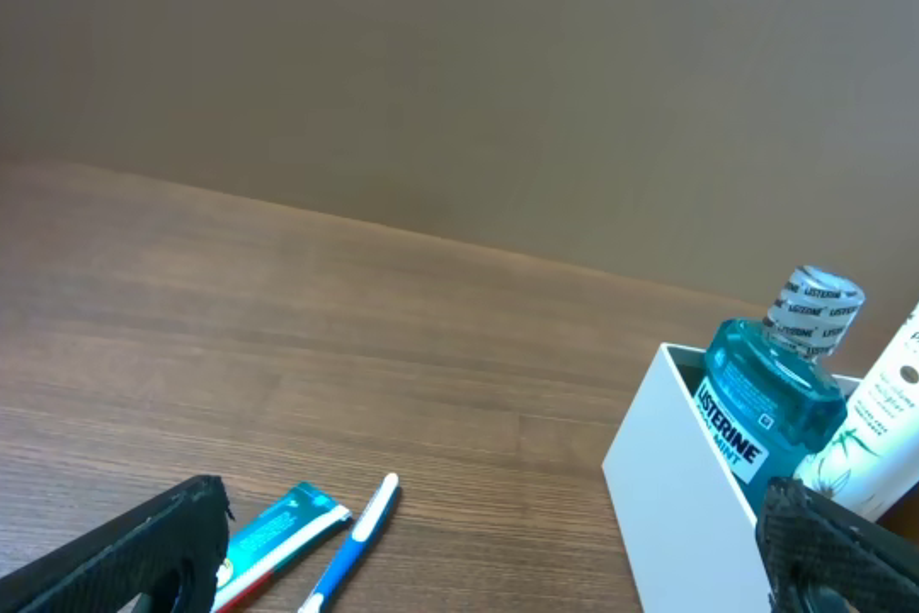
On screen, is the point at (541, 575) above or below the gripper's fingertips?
below
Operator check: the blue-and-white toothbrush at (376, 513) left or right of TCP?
left
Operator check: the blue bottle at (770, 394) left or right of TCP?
right
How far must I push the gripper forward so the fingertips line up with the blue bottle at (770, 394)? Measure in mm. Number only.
140
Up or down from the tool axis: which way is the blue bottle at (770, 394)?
down
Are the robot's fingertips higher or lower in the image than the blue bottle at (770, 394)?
lower
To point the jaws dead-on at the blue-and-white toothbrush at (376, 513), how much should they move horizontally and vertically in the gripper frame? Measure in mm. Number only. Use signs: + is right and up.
-60, -143
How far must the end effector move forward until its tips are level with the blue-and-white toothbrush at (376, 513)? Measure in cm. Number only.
13.3
